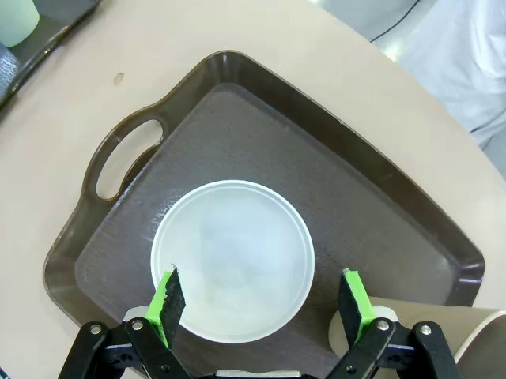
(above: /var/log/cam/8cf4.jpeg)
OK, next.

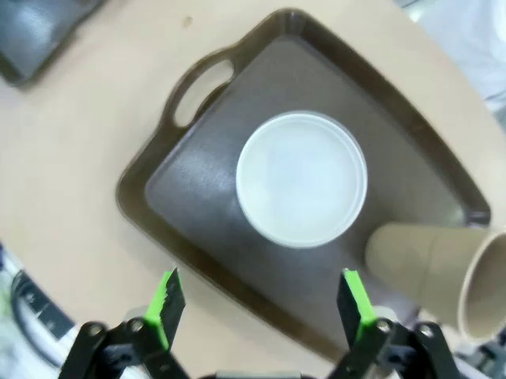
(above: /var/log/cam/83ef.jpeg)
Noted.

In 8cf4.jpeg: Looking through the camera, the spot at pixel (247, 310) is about 20.6 centimetres away.
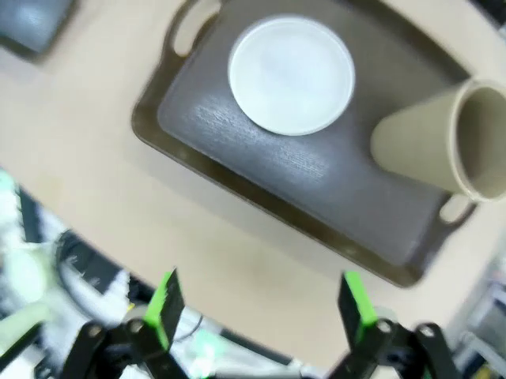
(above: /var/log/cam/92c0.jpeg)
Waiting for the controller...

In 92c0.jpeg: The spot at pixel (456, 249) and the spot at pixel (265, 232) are 26.6 centimetres apart.
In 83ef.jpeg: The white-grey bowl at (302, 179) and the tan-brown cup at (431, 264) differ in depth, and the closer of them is the tan-brown cup.
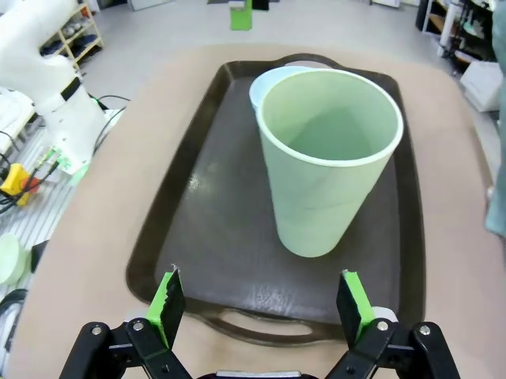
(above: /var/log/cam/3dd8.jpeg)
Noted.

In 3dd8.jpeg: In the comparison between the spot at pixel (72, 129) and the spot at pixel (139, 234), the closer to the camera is the spot at pixel (139, 234).
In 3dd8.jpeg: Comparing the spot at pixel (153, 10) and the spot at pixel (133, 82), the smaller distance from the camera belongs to the spot at pixel (133, 82).
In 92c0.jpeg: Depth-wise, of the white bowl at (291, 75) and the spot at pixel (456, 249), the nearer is the white bowl at (291, 75).
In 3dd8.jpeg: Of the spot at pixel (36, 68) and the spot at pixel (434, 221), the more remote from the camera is the spot at pixel (36, 68).
